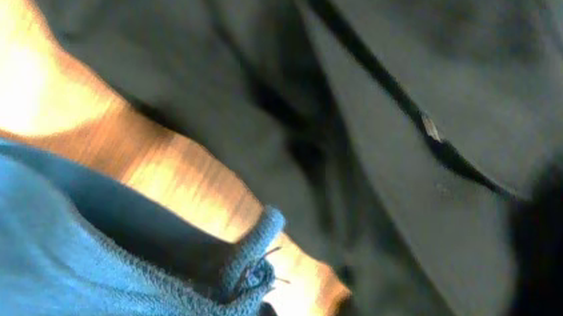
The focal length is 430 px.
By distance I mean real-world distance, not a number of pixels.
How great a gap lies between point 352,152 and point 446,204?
0.043 metres

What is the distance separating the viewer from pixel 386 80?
0.180m

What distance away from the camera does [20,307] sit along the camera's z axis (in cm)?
20.0

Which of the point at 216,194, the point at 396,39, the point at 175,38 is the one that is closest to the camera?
the point at 396,39

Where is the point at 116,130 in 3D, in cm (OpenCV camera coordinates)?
(-8.0, -1.4, 20.3)

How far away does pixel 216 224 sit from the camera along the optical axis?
0.218m

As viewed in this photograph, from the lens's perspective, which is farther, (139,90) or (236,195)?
(236,195)

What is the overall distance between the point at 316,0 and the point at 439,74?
5.6 cm

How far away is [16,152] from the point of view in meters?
0.197

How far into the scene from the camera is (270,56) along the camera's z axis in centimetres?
18.9

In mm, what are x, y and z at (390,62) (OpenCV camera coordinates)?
(41, -37, 171)

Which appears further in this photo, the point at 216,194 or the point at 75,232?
the point at 216,194

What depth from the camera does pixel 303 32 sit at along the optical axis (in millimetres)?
182

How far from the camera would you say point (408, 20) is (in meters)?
0.168

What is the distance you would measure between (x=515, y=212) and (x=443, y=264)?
47 mm

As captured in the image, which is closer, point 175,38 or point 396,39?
point 396,39

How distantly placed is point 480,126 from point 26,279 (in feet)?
0.715

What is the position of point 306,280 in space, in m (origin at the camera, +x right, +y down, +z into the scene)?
(0.012, 0.064, 0.228)

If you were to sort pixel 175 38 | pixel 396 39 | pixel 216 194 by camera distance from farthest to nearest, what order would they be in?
pixel 216 194 > pixel 175 38 > pixel 396 39

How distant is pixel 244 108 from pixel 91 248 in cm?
9.2

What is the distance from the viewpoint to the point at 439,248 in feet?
0.552

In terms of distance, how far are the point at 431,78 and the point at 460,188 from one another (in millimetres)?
48

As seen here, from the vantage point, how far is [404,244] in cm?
17.8
